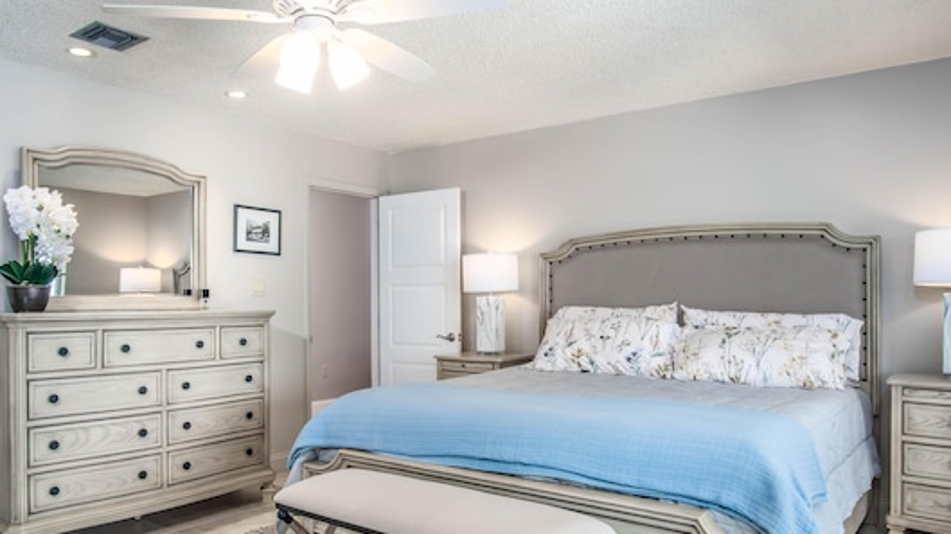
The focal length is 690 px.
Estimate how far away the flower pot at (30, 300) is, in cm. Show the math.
Edges: (7, 298), (49, 298)
Actual size ≈ 19.7 cm
Size in the image = 49 - 7 = 42 px
Distance = focal length × actual size / size in the image = 690 × 19.7 / 42 = 323.6 cm
